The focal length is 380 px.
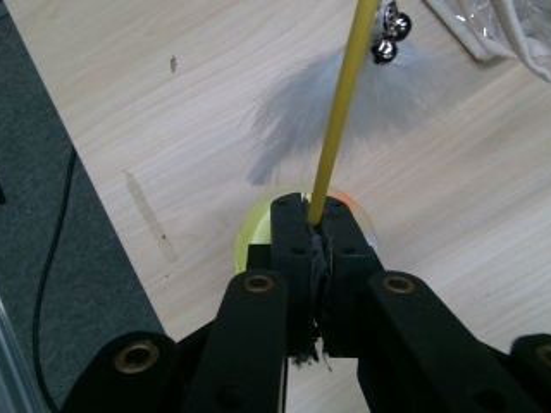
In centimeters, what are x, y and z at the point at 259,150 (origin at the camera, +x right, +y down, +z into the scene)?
(-1.4, -4.7, 31.6)

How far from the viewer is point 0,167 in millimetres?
1033

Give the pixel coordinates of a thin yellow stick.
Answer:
(336, 112)

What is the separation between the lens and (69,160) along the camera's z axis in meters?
1.02

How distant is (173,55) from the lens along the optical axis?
0.33 meters

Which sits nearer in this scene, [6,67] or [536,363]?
[536,363]

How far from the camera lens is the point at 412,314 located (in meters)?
0.06

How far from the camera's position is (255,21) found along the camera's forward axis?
0.33m

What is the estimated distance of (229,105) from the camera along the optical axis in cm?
32.3

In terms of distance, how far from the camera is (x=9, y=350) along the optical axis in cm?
97.4

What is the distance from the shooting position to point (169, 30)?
13.24 inches

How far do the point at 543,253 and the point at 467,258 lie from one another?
5.7 centimetres

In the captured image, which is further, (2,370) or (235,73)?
(2,370)

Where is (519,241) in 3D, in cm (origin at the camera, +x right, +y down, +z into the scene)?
(18.9, 2.7, 28.9)

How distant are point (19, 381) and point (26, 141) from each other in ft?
2.10

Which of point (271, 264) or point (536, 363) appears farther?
point (271, 264)

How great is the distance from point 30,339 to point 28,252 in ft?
0.76
